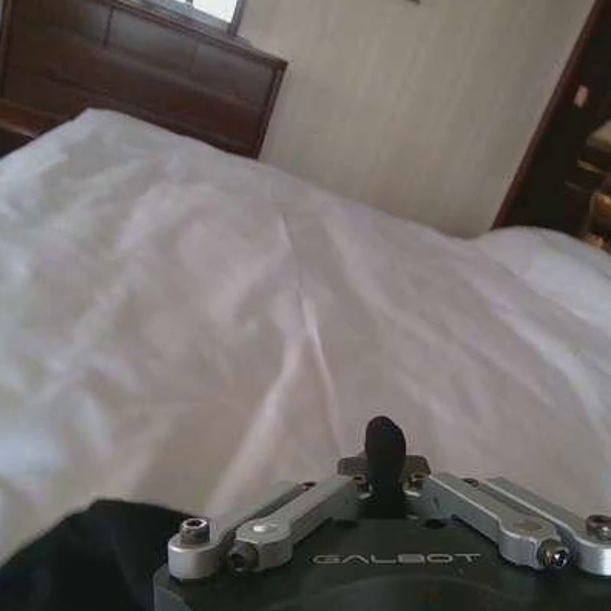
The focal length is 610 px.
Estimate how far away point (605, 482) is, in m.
0.584
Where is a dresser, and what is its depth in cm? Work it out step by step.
Pixel: (128, 60)
Edges: (0, 32), (278, 90)
Size in the image = √((278 − 0)² + (90 − 32)²) = 284 px
Real size ≈ 115.8 cm
Distance = focal length × real size / size in the image = 610 × 115.8 / 284 = 248.7 cm
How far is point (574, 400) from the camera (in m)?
0.746
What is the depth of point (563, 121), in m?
3.495
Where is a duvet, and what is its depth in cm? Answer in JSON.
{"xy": [236, 304], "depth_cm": 63.1}
